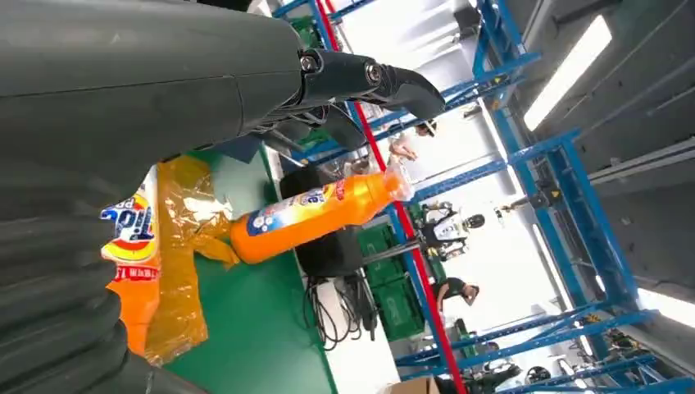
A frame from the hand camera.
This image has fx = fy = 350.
Operator: Of the spot at pixel (308,231) and the spot at pixel (152,268), which sits deeper in the scene?
Robot: the spot at pixel (308,231)
Operator: Of the spot at pixel (128,234) and the spot at pixel (395,329), which sits deeper in the scene?
Robot: the spot at pixel (395,329)
